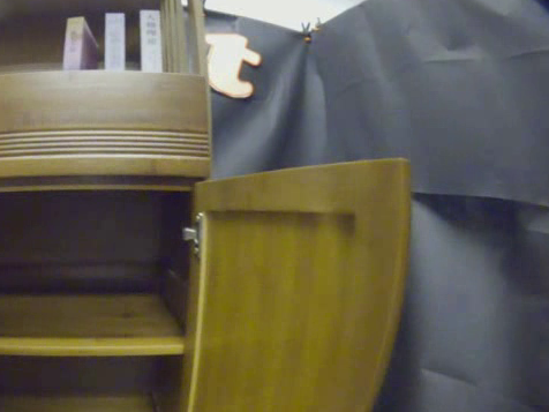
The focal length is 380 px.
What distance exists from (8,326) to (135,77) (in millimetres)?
433

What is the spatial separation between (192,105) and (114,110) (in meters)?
0.093

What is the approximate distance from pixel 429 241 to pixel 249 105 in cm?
65.9

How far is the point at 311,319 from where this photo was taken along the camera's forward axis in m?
0.229

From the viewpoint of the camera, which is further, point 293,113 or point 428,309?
point 293,113

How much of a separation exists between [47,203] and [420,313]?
2.901 ft

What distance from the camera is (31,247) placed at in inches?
25.13

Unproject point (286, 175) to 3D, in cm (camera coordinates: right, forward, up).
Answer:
(0.9, 26.2, 2.4)

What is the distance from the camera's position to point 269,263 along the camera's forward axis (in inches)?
11.15

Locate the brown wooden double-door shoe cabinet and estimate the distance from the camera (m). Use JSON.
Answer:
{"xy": [6, 129], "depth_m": 0.334}

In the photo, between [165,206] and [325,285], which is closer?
[325,285]

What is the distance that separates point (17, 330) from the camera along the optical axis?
0.382 m

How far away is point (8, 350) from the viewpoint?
324mm

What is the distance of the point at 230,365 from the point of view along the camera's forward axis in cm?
32.3

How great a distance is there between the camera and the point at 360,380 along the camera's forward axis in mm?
178

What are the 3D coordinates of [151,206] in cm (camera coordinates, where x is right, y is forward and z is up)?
(-26.5, 77.5, 0.3)

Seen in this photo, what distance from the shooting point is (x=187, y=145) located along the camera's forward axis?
42.6 centimetres

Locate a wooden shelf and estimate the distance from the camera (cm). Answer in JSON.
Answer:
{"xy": [35, 327], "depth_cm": 40.9}

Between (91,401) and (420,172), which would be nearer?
(91,401)
